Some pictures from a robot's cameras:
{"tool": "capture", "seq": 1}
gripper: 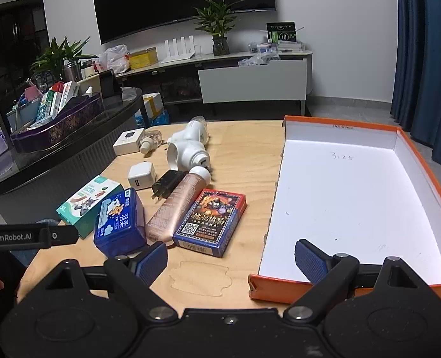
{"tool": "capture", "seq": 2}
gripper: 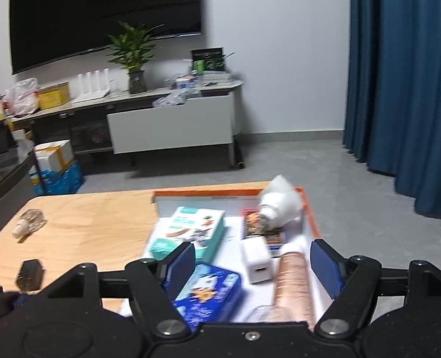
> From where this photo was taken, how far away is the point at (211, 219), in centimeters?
The camera is 37.7 centimetres from the point at (211, 219).
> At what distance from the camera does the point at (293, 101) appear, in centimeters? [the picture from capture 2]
Looks like 172.7 centimetres.
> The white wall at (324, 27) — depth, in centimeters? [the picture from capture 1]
The depth is 131.5 centimetres.
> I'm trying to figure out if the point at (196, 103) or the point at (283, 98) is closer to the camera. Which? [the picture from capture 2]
I'd say the point at (196, 103).
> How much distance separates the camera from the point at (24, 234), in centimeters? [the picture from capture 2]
42.2 centimetres from the camera.
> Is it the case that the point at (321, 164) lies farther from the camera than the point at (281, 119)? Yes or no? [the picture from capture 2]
No.
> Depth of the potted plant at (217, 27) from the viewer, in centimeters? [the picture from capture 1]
I'd say 128.5 centimetres.
